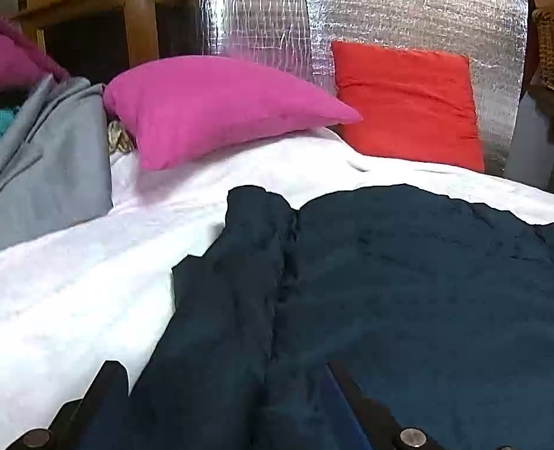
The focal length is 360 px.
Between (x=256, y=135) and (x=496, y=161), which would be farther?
(x=496, y=161)

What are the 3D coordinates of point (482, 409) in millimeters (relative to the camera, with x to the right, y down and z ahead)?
(131, 105, 174)

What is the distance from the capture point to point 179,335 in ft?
0.734

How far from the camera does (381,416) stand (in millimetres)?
81

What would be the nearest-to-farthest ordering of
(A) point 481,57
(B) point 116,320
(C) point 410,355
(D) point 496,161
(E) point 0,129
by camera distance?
(C) point 410,355 → (B) point 116,320 → (E) point 0,129 → (A) point 481,57 → (D) point 496,161

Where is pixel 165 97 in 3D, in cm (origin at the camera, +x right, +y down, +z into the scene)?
(-16.4, -20.2, 51.7)

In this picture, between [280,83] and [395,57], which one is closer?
[280,83]

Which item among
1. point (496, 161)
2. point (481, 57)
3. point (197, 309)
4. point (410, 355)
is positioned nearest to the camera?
point (410, 355)

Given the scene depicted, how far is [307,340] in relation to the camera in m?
0.221

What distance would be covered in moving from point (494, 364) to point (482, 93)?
3.324 feet

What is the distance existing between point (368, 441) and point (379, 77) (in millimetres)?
959

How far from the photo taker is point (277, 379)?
0.643ft

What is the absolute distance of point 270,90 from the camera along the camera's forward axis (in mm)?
572

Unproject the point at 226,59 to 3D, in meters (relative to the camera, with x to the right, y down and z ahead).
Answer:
(-0.084, -0.314, 0.628)

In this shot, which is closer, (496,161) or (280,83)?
(280,83)

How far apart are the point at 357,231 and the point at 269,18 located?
85.5 centimetres

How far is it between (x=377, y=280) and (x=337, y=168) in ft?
1.340

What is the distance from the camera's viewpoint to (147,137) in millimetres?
490

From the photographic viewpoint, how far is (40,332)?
286mm

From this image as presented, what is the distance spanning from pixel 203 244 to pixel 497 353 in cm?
33.8

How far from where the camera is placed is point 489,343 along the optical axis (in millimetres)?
210

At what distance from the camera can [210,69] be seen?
58.6 centimetres

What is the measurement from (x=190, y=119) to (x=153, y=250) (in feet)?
0.683
